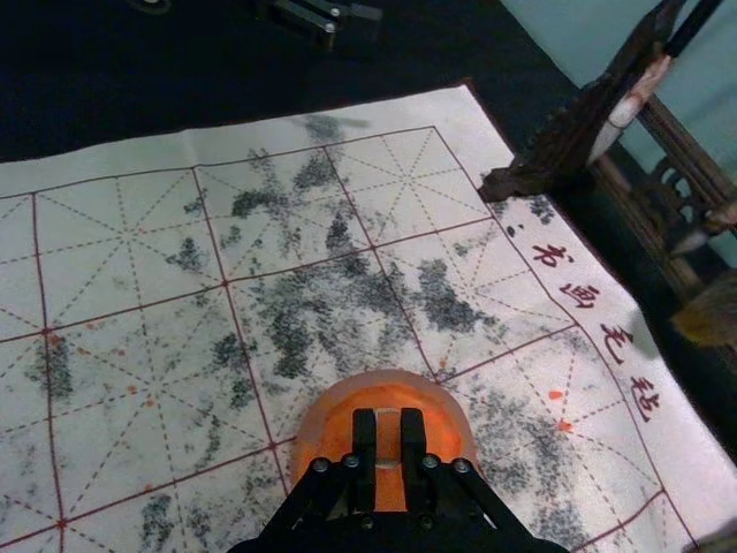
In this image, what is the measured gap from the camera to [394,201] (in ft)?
1.050

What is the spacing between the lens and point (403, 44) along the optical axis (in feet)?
1.377

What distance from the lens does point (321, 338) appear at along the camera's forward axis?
0.854ft

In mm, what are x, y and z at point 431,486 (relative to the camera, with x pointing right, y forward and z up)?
(19, 129, -60)

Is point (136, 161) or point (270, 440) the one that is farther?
point (136, 161)

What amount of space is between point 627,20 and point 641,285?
218mm

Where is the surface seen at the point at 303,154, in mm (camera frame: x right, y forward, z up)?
(-46, 332, 90)

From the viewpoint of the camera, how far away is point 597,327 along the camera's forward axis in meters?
0.285

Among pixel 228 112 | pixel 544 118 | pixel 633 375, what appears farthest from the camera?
pixel 544 118

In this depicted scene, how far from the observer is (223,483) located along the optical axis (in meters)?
0.216

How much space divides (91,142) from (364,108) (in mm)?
201

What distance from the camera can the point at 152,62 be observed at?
0.361m

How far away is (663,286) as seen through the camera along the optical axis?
0.308 meters

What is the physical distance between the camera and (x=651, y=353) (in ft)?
0.917

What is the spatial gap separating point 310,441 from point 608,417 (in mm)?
169

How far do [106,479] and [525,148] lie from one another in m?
0.307

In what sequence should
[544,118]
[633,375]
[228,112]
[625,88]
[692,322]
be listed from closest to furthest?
[692,322]
[625,88]
[633,375]
[228,112]
[544,118]

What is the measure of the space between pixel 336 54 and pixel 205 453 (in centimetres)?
33.9

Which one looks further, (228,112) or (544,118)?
(544,118)

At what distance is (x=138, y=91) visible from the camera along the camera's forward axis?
342mm

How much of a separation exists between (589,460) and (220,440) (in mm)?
193

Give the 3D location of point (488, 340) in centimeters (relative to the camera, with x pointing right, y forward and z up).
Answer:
(7.4, 27.2, -3.8)

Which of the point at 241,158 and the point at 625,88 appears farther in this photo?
the point at 241,158
